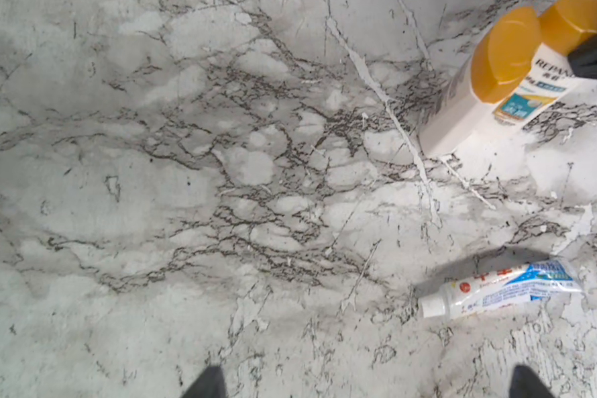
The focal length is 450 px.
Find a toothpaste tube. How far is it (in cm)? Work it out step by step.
Location: (524, 283)
Edges: (419, 304), (570, 275)
Size in the image = √((570 − 419)² + (304 − 275)²) = 154 px
True size ≈ 9.2 cm
Distance from the camera = focal length × true size ÷ size in the image = 450 × 9.2 ÷ 154 = 26.9 cm
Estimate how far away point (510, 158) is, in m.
0.303
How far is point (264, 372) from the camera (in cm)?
24.7
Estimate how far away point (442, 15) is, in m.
0.326
